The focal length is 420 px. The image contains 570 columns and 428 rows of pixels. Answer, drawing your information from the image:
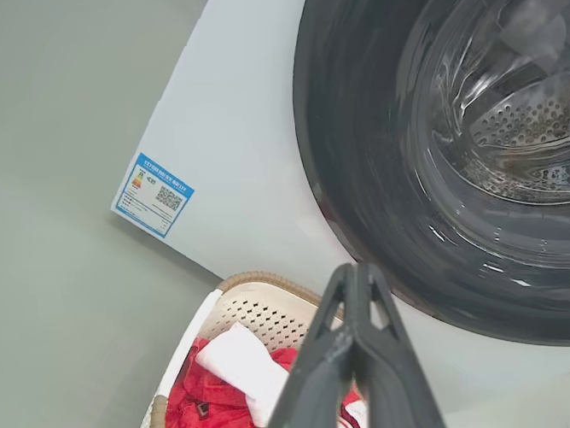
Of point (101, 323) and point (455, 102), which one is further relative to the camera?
point (101, 323)

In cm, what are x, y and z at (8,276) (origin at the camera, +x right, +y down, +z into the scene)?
(-30.6, 7.1, 50.0)

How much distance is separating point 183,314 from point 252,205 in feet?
0.701

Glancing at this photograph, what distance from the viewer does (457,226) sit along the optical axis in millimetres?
404

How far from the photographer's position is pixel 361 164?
375mm

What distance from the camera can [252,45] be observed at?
0.369m

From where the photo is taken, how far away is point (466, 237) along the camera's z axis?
408mm

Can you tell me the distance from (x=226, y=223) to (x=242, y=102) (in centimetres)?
14.9

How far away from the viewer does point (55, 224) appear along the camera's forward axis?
0.569m

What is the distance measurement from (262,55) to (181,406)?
1.191 feet

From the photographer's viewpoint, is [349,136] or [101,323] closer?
[349,136]

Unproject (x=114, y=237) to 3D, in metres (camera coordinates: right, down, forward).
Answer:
(-0.227, 0.033, 0.601)

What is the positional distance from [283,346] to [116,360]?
0.646 feet

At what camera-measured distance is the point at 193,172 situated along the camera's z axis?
1.550 ft

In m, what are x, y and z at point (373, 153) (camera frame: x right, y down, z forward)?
(0.079, -0.054, 0.370)

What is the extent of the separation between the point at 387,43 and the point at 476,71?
8.6 centimetres

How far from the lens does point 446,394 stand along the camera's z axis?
22.27 inches

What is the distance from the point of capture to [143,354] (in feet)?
1.725

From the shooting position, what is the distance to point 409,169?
0.381 metres

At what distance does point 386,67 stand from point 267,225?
218 millimetres

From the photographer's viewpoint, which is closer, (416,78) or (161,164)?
(416,78)
